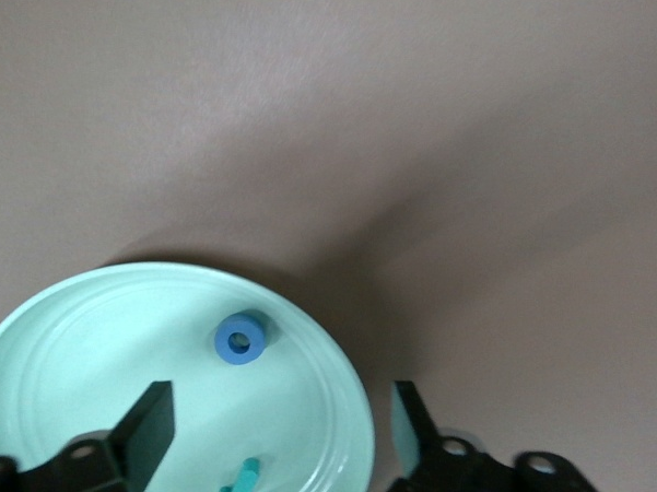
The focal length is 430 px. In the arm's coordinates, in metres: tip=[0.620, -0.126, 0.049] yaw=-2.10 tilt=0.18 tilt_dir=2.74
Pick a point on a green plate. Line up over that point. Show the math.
Green plate: pixel (57, 340)
Where the gripper would land: (287, 337)
Error right in the picture ≈ -0.113 m
Error up in the picture ≈ 0.001 m
Picture right, in the arm's axes = (cos(yaw), sin(yaw)) = (cos(-2.10), sin(-2.10)) = (-0.505, -0.863)
Picture up, in the arm's axes = (-sin(yaw), cos(yaw)) = (0.863, -0.505)
Move = error right * picture right + error up * picture up = -0.113 * (-0.505, -0.863) + 0.001 * (0.863, -0.505) = (0.058, 0.097) m
New position = tip + move = (0.620, -0.126) + (0.058, 0.097) = (0.678, -0.029) m
Distance to move = sqrt(0.058^2 + 0.097^2) = 0.113 m
Lined up before the move (within 0.02 m)? 0.113 >= 0.02, so no
